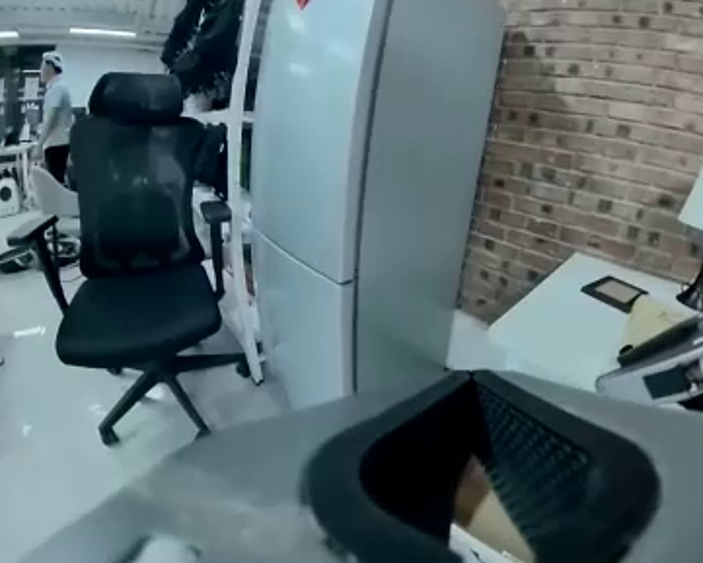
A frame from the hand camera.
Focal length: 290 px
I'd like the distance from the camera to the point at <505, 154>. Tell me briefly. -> The camera sees the point at <505, 154> at a depth of 80.2 centimeters.
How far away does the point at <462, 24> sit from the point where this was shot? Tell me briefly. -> From the lens, the point at <462, 24> is about 52.1 centimeters away.
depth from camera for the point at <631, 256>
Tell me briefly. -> The z-distance from the camera to the point at <631, 256> is 58.2 centimeters.
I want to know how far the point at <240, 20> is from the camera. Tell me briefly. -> The camera is separated from the point at <240, 20> by 70.5 centimeters.
